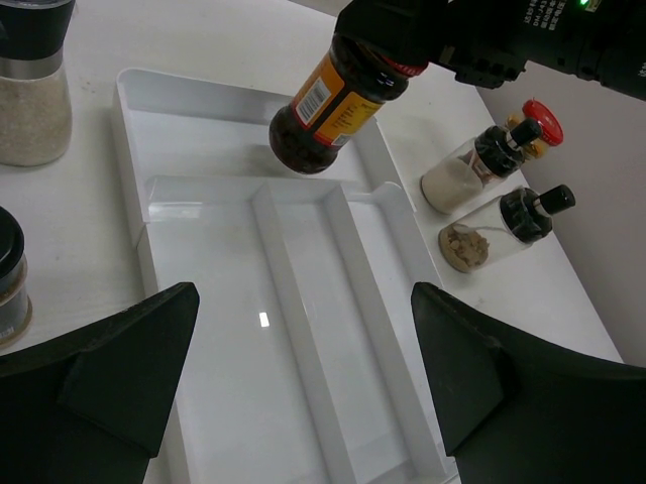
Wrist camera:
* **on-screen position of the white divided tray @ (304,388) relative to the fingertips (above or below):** below
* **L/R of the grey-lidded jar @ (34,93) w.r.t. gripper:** left
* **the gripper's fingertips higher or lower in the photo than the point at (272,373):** higher
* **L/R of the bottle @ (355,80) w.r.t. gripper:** right
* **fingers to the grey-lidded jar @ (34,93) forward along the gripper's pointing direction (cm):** 13.1
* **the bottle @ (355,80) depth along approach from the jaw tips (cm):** 18.0
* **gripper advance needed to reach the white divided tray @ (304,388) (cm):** 2.6
